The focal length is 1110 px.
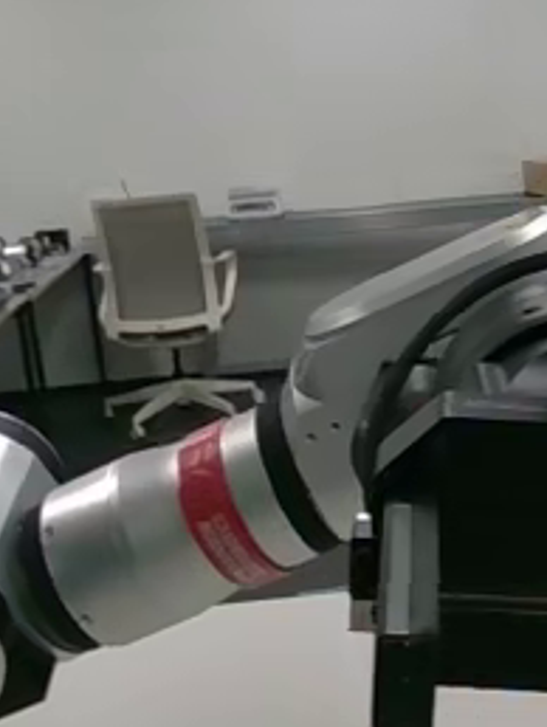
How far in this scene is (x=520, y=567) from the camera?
0.797 ft

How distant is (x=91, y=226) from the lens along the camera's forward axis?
5.228m

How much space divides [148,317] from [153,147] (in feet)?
3.092

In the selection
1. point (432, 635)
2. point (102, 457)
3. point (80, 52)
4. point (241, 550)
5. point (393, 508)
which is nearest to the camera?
point (432, 635)

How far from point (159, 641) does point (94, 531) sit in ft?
2.387

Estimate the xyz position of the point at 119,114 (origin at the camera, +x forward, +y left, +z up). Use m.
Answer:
(5.145, 0.677, 1.118)

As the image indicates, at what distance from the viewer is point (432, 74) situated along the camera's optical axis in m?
5.097

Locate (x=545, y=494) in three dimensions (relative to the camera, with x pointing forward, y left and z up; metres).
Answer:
(0.237, -0.059, -0.029)

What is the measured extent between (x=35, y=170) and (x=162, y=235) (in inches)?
38.12

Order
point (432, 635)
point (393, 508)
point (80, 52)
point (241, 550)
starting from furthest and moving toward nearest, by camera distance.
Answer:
1. point (80, 52)
2. point (241, 550)
3. point (393, 508)
4. point (432, 635)

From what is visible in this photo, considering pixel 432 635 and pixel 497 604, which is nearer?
pixel 432 635

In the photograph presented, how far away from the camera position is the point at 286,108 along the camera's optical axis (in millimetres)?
5130

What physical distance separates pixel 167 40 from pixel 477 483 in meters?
5.086

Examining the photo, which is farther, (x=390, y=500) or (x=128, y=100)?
(x=128, y=100)

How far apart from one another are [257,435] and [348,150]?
4860 mm

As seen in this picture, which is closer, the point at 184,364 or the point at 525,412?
the point at 525,412

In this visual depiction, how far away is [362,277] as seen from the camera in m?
5.265

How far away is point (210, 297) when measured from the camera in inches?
182.59

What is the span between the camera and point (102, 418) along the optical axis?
494.9 cm

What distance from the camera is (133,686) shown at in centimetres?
102.6

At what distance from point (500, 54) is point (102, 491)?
16.405 feet

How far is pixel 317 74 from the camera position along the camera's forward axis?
510.1 cm

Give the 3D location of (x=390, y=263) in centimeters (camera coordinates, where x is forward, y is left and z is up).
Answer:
(525.3, -55.8, 47.2)
